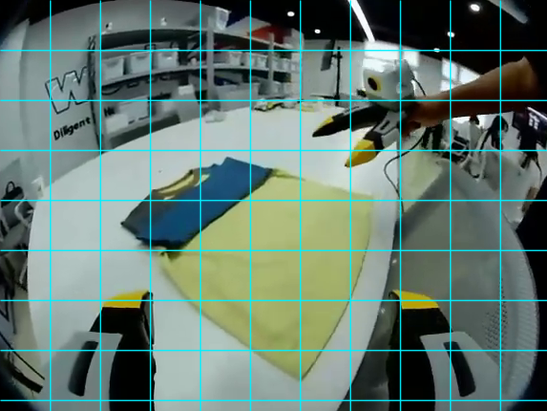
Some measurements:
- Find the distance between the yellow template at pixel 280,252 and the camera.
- Its depth is about 11.2in.
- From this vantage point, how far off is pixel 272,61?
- Around 121.4in.
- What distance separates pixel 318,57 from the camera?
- Around 179.5in.
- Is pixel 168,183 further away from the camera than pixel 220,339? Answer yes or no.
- Yes.
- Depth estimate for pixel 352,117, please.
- Roughly 12.1in from the viewpoint.
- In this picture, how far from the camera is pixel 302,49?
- Maybe 161.6in.
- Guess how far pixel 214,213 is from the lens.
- Approximately 13.8in.
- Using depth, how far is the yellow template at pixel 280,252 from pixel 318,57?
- Just about 242.7in.
